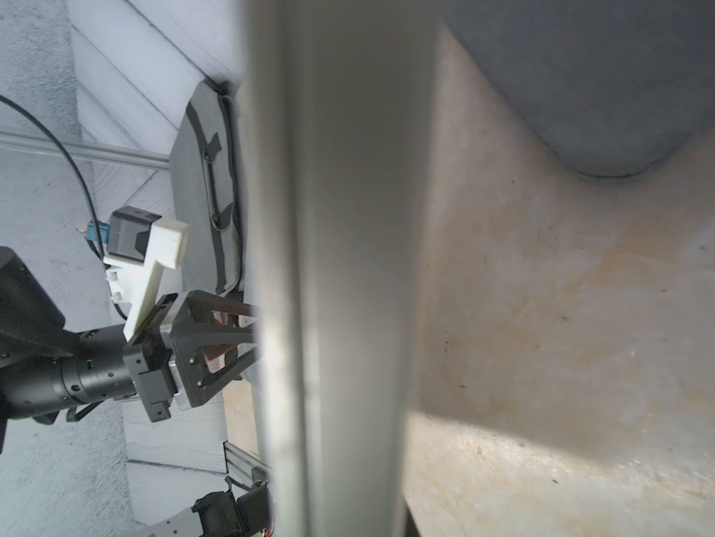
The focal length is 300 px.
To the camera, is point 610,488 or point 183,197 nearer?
point 610,488

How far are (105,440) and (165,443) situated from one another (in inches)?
4.63

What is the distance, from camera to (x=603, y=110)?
0.533 ft

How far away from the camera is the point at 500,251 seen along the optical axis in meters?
0.23

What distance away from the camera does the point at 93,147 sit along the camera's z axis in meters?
0.64

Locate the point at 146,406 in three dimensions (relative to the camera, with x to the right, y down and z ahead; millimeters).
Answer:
(-162, 99, 223)

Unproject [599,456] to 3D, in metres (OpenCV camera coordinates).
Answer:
(0.154, 0.112, 0.190)

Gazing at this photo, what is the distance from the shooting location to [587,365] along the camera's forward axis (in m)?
0.19

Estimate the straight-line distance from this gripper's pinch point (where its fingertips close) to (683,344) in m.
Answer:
0.19

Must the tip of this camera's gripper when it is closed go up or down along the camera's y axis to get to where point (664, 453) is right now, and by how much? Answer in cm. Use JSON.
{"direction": "down", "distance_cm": 4.3}

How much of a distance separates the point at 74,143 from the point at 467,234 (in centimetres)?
80.4

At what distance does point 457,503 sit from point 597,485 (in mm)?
122

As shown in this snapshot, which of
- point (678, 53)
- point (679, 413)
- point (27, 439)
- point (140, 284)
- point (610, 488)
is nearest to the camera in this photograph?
point (678, 53)

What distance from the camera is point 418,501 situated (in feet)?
0.99

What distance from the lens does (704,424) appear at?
158 mm

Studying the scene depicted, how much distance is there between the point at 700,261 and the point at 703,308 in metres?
0.02

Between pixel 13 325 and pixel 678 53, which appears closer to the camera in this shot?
pixel 678 53

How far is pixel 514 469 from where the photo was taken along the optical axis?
23.1 centimetres

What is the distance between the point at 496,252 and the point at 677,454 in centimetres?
14.5

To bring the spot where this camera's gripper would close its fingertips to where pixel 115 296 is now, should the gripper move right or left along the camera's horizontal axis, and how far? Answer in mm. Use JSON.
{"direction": "left", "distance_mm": 190}

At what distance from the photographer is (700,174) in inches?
6.24

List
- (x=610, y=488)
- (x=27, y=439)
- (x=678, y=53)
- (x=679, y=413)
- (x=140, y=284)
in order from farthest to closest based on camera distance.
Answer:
(x=27, y=439)
(x=140, y=284)
(x=610, y=488)
(x=679, y=413)
(x=678, y=53)

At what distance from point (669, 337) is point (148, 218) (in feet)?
1.11

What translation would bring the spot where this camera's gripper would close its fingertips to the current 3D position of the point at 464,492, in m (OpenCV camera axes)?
(0.097, 0.133, 0.171)

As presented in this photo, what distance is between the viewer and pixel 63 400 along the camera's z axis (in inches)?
8.84

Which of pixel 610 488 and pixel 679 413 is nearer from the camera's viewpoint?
pixel 679 413

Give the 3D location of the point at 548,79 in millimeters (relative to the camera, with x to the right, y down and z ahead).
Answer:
(110, -101, 181)
